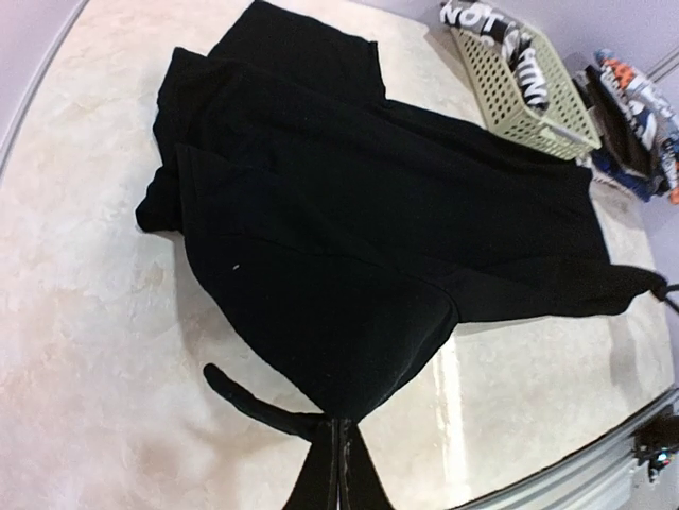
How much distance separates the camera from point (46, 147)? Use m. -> 0.265 m
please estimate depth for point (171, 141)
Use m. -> 0.305 m
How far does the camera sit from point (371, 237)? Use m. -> 0.348 m
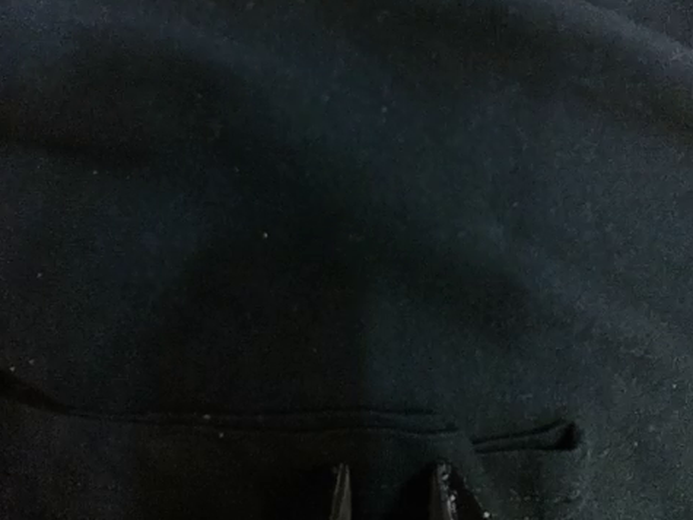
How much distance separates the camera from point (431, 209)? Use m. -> 0.096 m
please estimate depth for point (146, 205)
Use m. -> 0.101 m
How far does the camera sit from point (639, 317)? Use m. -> 0.105 m
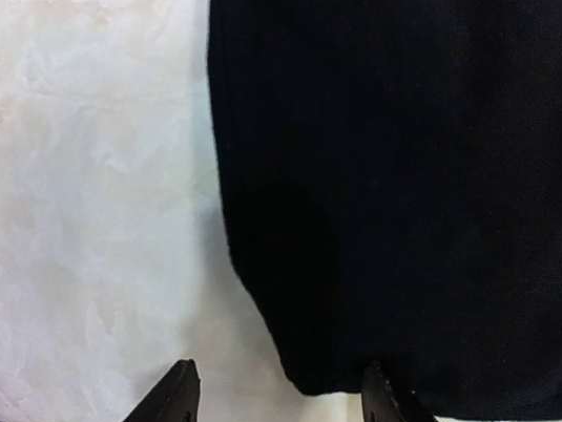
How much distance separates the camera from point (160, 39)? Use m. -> 0.110 m
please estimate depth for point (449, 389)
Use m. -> 0.098 m
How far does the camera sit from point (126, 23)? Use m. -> 0.111 m
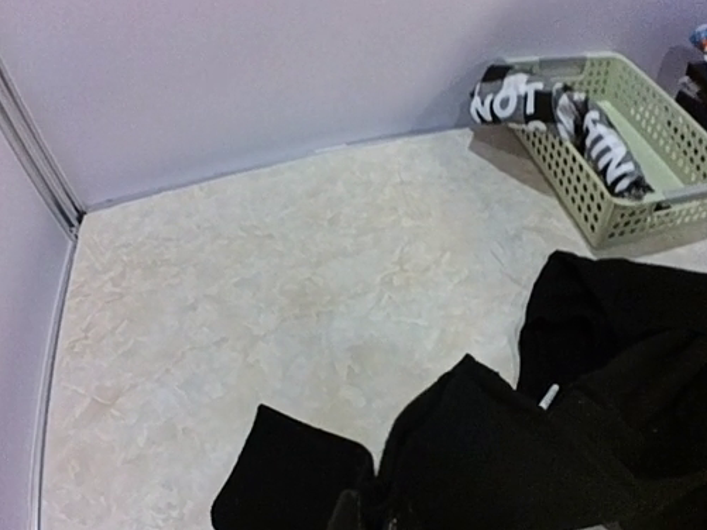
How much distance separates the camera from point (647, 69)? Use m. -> 0.619 m
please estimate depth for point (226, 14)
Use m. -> 0.471 m
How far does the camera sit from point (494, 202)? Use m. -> 0.530 m
